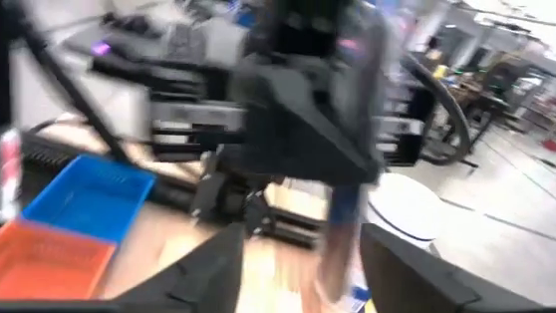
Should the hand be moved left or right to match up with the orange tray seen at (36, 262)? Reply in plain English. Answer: To line up with the orange tray seen at (36, 262), the gripper must shift left.
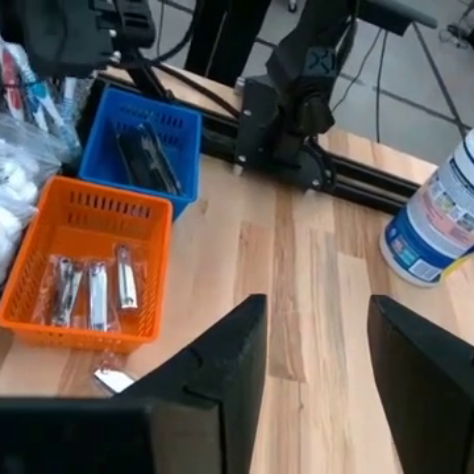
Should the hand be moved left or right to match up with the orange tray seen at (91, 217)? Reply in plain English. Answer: To line up with the orange tray seen at (91, 217), the gripper must shift left.
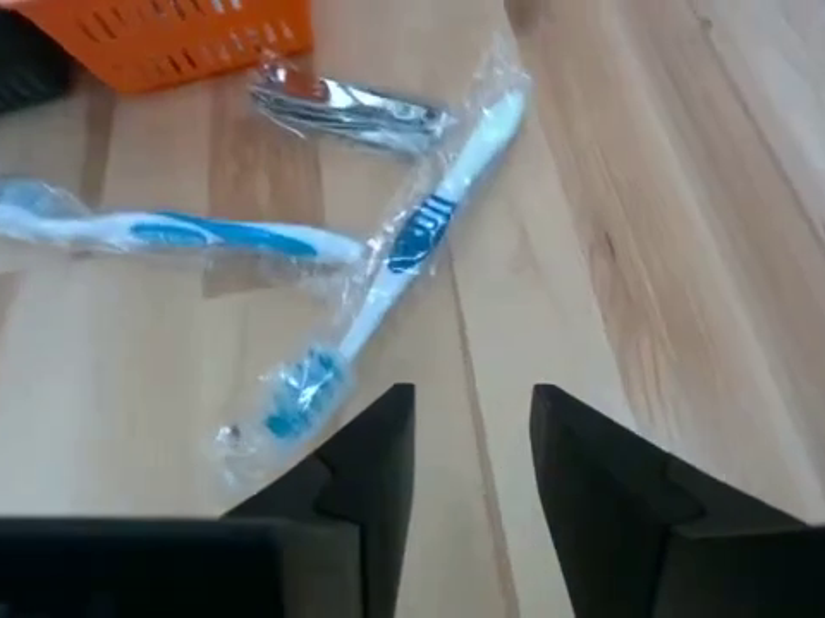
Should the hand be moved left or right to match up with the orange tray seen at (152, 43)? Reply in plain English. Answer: To line up with the orange tray seen at (152, 43), the gripper must shift left.
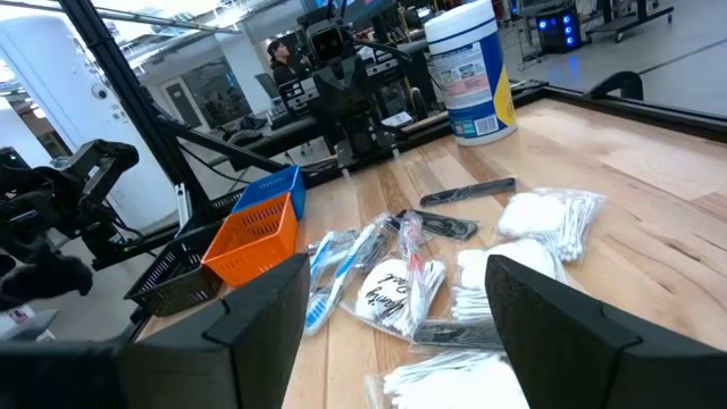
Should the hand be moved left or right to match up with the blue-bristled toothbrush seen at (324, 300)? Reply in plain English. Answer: To line up with the blue-bristled toothbrush seen at (324, 300), the gripper must shift left.
